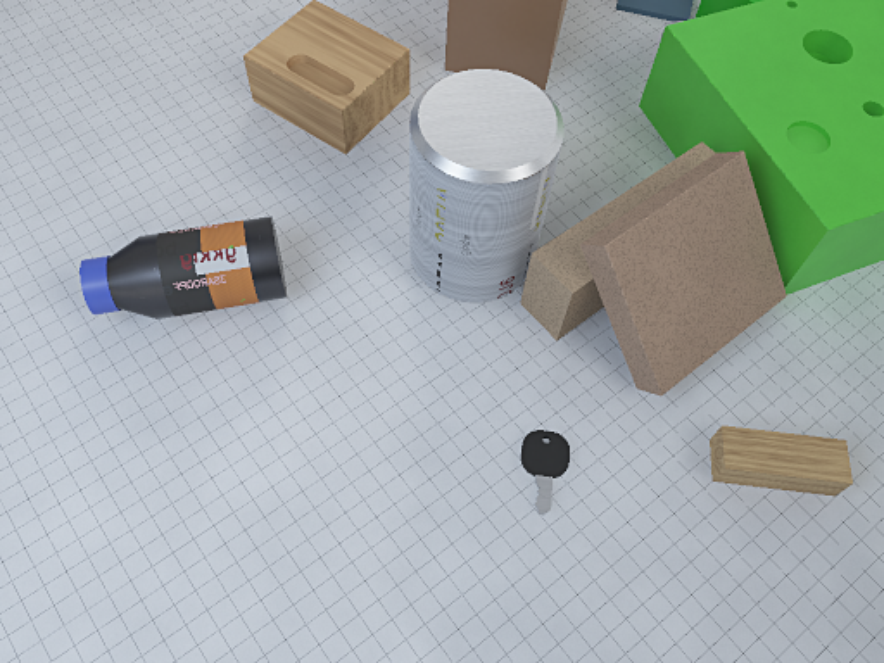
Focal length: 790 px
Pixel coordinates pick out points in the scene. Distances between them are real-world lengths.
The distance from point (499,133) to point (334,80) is 16.9 cm.
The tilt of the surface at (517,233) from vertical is 0°.
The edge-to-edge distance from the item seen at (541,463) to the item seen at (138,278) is 14.9 cm.
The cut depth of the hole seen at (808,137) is 0.4 cm.
